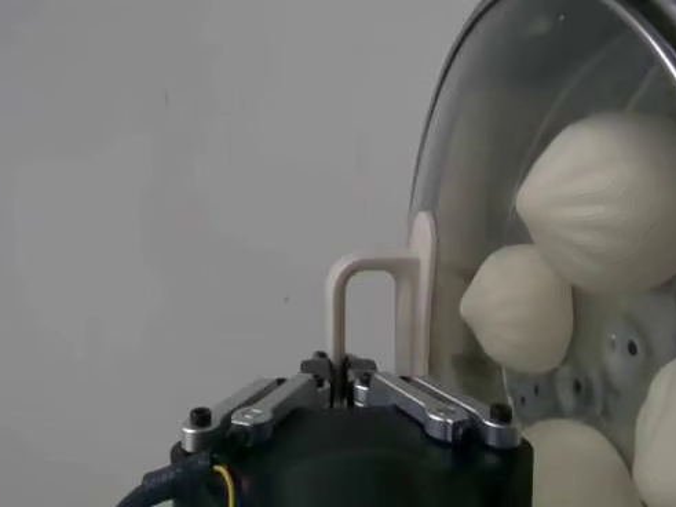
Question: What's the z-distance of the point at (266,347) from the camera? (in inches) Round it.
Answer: 20 in

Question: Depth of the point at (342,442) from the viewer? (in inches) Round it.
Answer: 6 in

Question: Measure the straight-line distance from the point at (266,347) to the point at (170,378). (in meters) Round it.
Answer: 0.12 m

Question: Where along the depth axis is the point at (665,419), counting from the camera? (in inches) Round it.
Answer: 5 in

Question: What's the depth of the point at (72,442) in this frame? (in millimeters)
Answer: 499 mm

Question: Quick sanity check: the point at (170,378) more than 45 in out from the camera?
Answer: no

